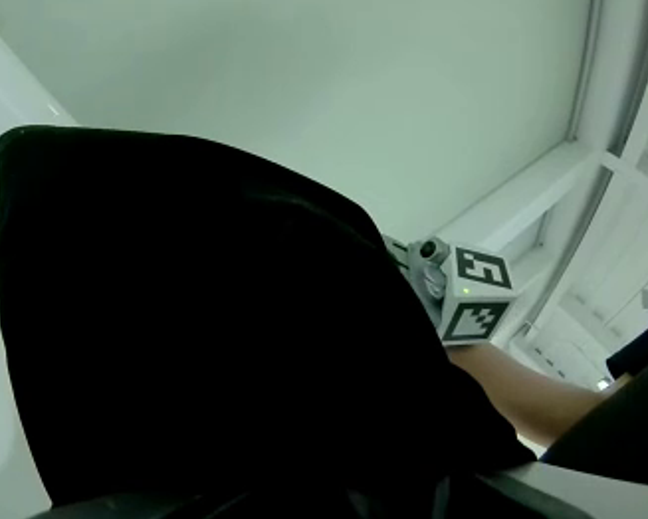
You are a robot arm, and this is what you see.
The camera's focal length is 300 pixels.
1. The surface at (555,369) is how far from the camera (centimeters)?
Somewhere near 305.3 cm.
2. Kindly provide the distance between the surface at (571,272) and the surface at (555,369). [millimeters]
1906 mm
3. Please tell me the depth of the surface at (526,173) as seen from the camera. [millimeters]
1276 mm.
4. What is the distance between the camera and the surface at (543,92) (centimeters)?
98.6 cm from the camera.
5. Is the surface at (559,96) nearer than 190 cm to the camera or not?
yes
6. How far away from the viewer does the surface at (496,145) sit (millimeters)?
The camera is 1073 mm from the surface at (496,145).
